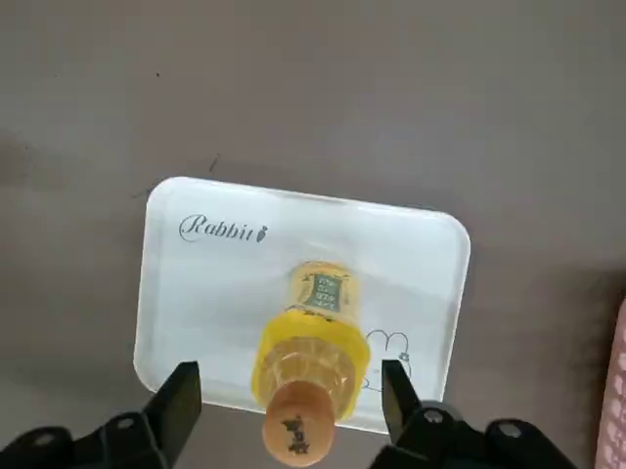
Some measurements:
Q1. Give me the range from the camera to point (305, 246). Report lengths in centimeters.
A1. around 36.4 cm

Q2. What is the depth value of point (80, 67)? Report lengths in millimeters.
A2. around 364 mm

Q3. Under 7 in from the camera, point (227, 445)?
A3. nope

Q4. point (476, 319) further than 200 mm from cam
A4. yep

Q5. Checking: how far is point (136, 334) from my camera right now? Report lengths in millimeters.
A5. around 384 mm

